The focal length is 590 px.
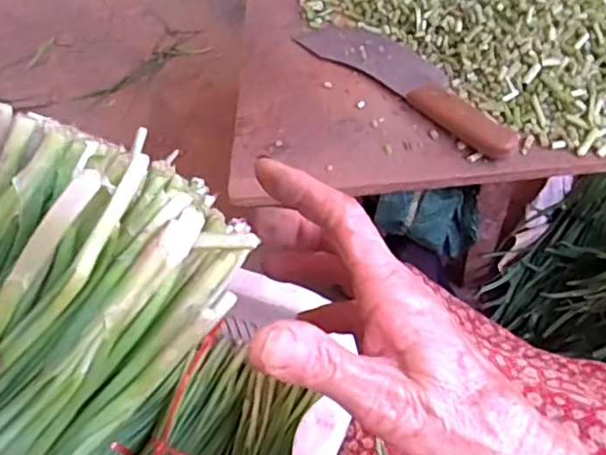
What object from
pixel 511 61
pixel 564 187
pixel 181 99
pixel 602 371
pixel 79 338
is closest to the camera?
pixel 79 338

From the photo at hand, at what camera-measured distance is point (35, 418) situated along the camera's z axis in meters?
0.21

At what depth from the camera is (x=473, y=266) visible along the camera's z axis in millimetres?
813

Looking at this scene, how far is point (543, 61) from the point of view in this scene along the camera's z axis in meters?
0.57

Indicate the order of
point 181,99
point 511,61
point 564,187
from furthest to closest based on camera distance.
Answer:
1. point 181,99
2. point 564,187
3. point 511,61

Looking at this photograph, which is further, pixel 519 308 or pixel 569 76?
pixel 519 308

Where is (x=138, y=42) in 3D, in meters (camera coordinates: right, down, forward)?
(-0.393, -0.443, 1.444)

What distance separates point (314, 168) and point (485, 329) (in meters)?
0.28

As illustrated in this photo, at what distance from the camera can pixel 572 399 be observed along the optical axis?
429mm

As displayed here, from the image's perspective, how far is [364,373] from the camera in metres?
0.21

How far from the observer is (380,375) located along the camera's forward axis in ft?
0.69

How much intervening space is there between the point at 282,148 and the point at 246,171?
0.141ft

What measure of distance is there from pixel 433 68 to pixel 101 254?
0.49 meters

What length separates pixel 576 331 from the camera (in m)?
0.71

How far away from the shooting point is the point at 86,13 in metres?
1.55

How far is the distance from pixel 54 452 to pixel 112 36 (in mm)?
1414

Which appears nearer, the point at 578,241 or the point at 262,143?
the point at 262,143

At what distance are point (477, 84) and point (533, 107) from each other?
6.4 cm

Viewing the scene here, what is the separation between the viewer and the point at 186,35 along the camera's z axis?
1438 millimetres

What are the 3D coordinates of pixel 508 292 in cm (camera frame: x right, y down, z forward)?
(28.8, 9.1, 80.5)

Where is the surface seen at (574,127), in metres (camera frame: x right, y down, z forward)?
(0.256, -0.095, 0.539)

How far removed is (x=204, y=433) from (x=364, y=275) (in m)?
0.36
